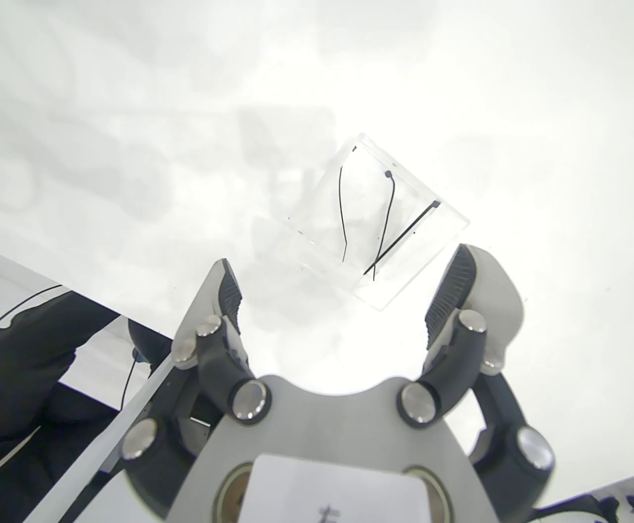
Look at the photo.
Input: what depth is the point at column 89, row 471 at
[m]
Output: The point at column 89, row 471 sits about 0.297 metres away.
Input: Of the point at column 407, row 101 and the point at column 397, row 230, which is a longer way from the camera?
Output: The point at column 397, row 230 is further.
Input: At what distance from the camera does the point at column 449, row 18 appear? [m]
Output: Looks like 0.136 metres.
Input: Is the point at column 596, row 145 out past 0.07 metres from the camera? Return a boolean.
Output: true
